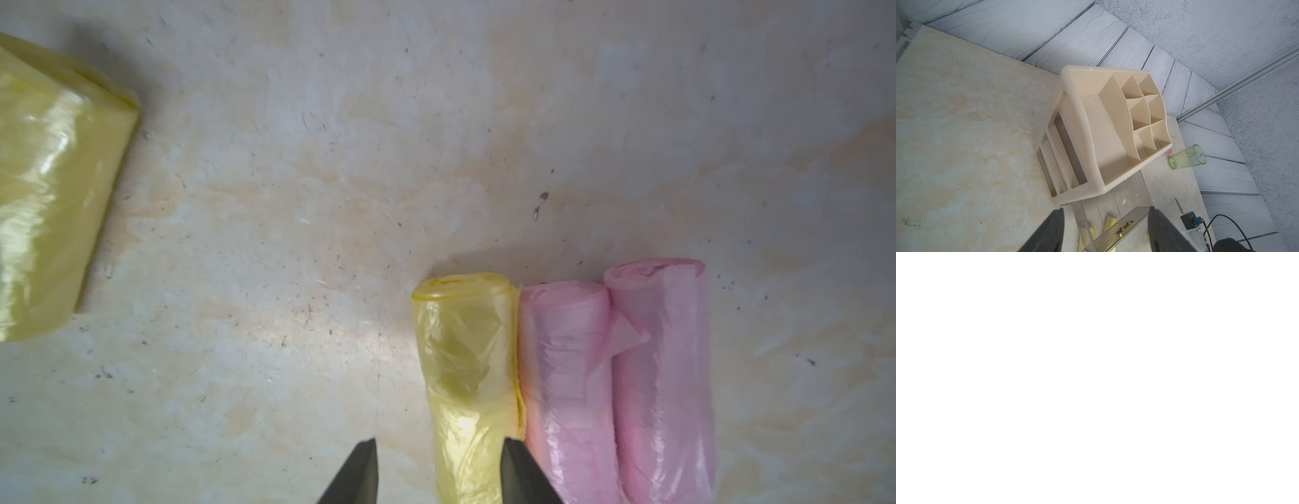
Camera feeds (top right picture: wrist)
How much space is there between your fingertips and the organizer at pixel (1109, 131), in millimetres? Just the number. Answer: 162
